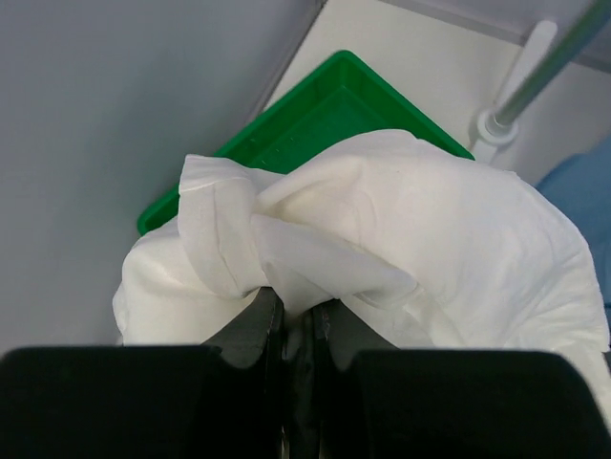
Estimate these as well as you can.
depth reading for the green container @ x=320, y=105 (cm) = 56
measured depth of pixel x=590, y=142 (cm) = 50
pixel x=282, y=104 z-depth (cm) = 50
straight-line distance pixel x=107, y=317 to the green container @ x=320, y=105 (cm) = 43
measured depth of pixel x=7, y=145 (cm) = 29
